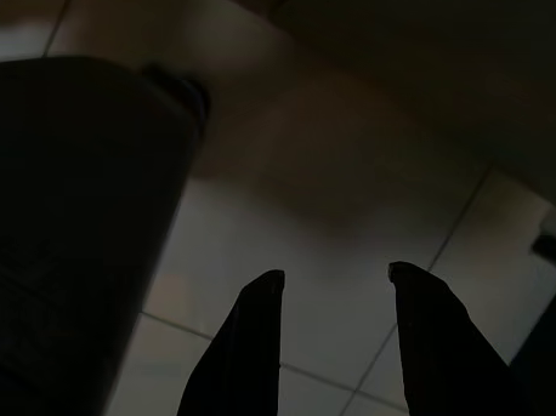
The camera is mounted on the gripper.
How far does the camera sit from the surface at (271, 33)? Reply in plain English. The surface at (271, 33) is at a depth of 534 mm.
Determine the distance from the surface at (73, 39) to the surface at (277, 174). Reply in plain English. The distance separating the surface at (73, 39) and the surface at (277, 174) is roughly 265 mm.
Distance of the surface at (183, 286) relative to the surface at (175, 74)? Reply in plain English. The estimated distance from the surface at (183, 286) to the surface at (175, 74) is 256 mm.
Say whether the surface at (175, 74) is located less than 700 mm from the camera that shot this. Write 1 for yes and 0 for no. 1
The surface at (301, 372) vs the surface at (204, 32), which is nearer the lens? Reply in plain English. Between the surface at (301, 372) and the surface at (204, 32), the one more in the foreground is the surface at (204, 32).
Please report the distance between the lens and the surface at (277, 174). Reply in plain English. As far as I can tell, the surface at (277, 174) is 588 mm from the camera.
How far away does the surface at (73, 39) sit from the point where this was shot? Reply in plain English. Looking through the camera, the surface at (73, 39) is about 525 mm away.
